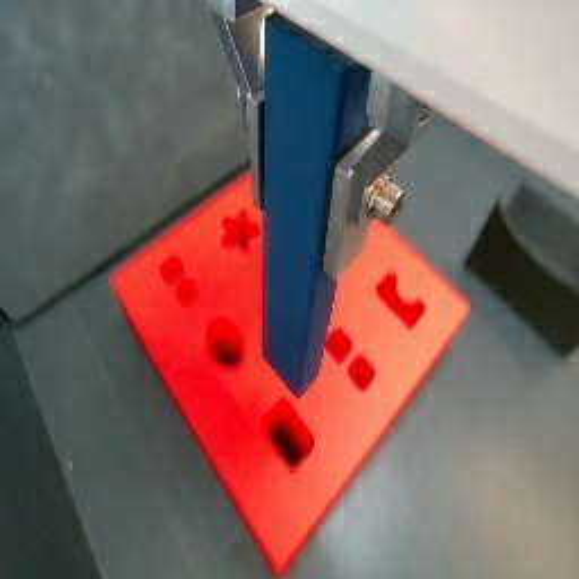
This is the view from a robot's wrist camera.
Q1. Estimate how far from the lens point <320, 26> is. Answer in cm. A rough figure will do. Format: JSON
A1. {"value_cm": 8}

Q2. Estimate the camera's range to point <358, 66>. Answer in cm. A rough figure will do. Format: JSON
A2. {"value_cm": 10}

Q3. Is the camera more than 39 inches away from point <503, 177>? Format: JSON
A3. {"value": false}

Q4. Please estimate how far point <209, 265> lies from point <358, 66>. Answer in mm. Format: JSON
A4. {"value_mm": 243}

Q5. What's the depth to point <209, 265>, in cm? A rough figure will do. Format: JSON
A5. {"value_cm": 32}

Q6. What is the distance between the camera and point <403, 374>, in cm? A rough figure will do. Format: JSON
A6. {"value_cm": 28}

